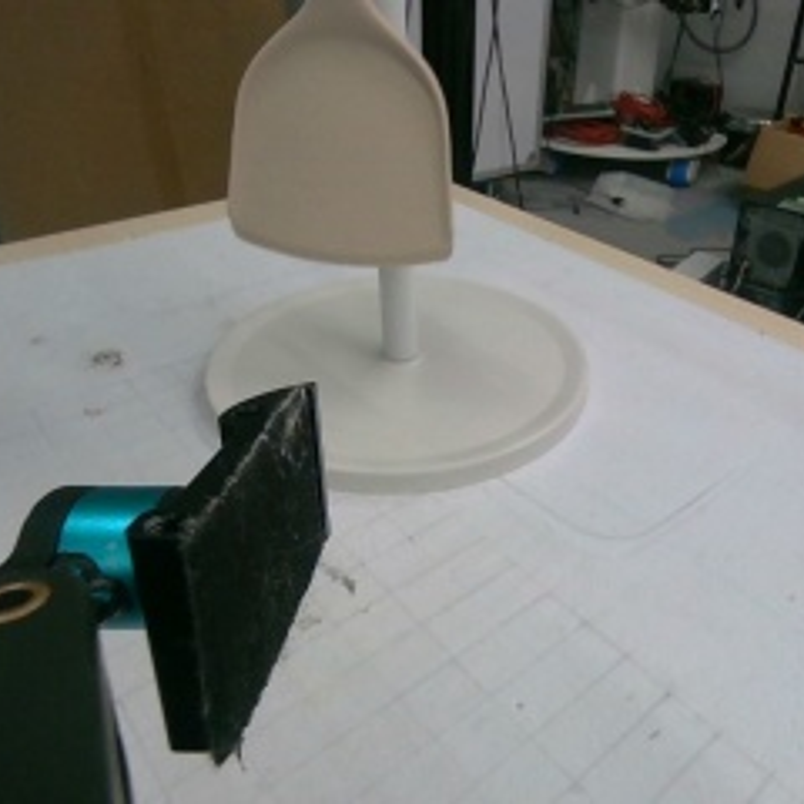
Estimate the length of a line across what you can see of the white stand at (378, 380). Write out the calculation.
Physical size ≈ 20.0 cm
Opposite edges: (206, 380), (584, 380)
Apparent size = 584 − 206 = 378 px
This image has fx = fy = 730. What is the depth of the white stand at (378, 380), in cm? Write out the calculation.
Depth = focal length × physical size / apparent size = 730 × 20.0 / 378 = 38.6 cm
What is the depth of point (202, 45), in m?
1.579
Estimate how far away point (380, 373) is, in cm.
39.2
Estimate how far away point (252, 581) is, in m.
0.076
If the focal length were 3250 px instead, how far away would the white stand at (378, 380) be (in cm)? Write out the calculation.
Depth = focal length × physical size / apparent size = 3250 × 20.0 / 378 = 172.0 cm
